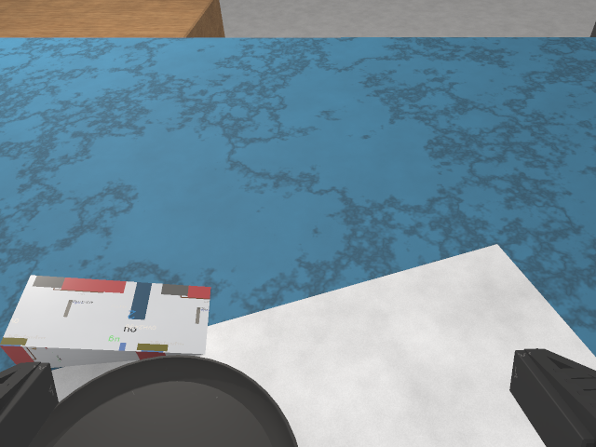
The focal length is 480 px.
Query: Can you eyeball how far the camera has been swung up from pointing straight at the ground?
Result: 47°.
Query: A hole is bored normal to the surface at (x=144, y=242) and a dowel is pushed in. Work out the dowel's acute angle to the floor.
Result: 90°.
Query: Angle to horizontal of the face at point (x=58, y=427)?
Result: 26°.
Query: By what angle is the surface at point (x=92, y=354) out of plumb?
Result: 1°.
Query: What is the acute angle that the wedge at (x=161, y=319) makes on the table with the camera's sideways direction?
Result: 4°.
